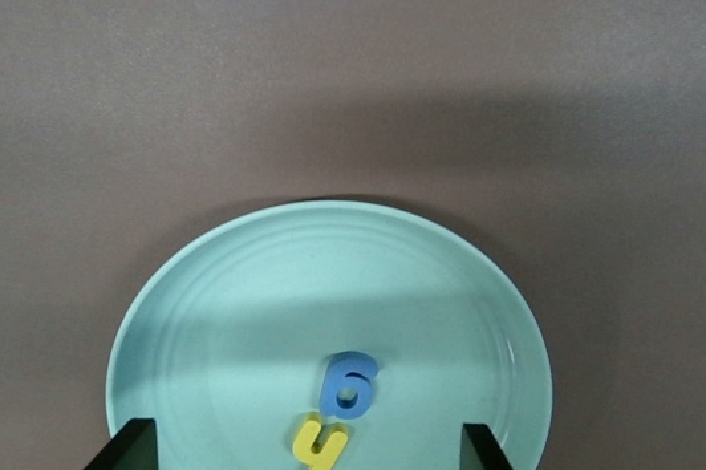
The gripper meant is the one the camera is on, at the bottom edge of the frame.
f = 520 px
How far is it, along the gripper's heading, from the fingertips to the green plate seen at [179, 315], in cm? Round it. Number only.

7

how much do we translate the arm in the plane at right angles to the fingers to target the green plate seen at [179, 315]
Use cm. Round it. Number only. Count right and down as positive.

-6, -3

